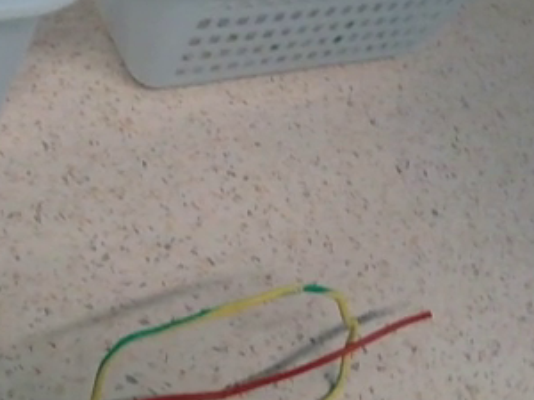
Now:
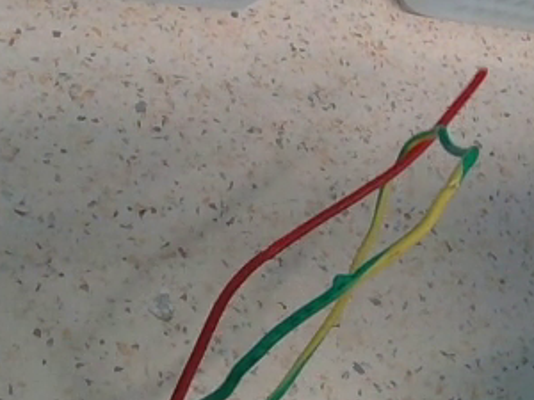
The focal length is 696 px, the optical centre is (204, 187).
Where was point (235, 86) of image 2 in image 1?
out of view
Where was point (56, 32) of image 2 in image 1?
out of view
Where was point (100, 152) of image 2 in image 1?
out of view
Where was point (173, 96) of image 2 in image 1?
out of view
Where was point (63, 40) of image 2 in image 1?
out of view
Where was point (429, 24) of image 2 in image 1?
[173, 93]
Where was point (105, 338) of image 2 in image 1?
out of view
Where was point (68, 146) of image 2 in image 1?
out of view
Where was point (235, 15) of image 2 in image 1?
out of view
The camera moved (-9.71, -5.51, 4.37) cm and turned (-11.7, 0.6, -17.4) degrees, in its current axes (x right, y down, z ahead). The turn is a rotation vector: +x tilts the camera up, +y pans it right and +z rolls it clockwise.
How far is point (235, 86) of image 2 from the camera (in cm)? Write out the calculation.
Same point in image 1: out of view, so can't triangulate
Estimated depth ≈ 26.4 cm
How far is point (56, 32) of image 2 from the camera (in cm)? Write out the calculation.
Same point in image 1: out of view, so can't triangulate
Estimated depth ≈ 24.3 cm
